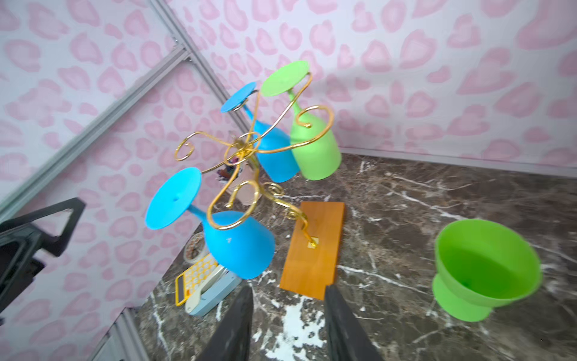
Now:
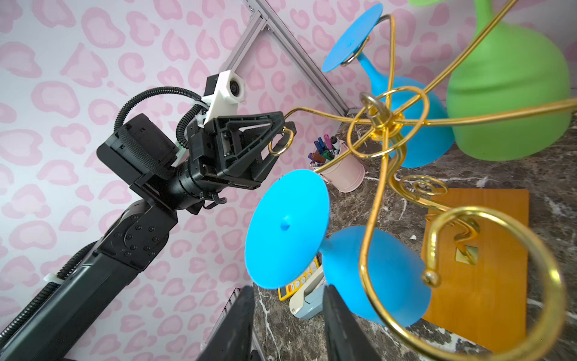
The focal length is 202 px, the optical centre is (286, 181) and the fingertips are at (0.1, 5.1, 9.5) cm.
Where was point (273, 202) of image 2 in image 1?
[170, 186]
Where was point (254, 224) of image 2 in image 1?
[156, 200]
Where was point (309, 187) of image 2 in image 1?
[193, 176]
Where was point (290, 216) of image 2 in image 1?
[180, 193]
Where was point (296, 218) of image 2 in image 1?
[183, 194]
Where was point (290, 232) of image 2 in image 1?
[177, 202]
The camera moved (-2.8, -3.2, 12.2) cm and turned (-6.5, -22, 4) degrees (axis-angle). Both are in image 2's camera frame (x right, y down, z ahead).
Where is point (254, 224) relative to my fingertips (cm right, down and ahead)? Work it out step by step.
In image 1: (156, 200)
Lens distortion: small
Corrected for the turn = (156, 200) rotated by (6.5, 22, -4) degrees = (249, 181)
Shift in y = 181 − 224 = -43 px
Pixels from centre = 181 − 181 = 0 px
Depth = (focal length × move down − pixels from centre × move ahead) / shift = (202 × (-3.2) − 0 × 12.2) / (-43) = (-646.4 − 0) / (-43) = -646.4 / (-43) = 15.0 cm
Right of the camera ≈ -2.4 cm
Down from the camera ≈ 3.0 cm
Offset = (right, down, depth) − fingertips = (-2.4, 3.0, 15.0) − (0.1, 5.1, 9.5) = (-2.5, -2.1, 5.5) cm
Between the fingers? no
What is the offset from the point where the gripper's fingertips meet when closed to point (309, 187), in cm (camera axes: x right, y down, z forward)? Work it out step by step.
In image 1: (193, 176)
Lens distortion: small
Corrected for the turn = (193, 176) rotated by (6.5, 22, -4) degrees = (275, 158)
Shift in x = 275 − 309 = -34 px
Pixels from centre = 275 − 286 = -11 px
Depth = (focal length × move right − pixels from centre × move ahead) / shift = (202 × (-2.8) − (-11) × 12.2) / (-34) = (-565.6 − (-134.2)) / (-34) = -431.4 / (-34) = 12.7 cm
Right of the camera = (x − centre x) × depth / focal length = (309 − 286) × 12.7 / 202 = 1.4 cm
Down from the camera = (y − centre y) × depth / focal length = (187 − 181) × 12.7 / 202 = 0.4 cm
Offset = (right, down, depth) − fingertips = (1.4, 0.4, 12.7) − (0.1, 5.1, 9.5) = (1.3, -4.7, 3.2) cm
Between the fingers? no
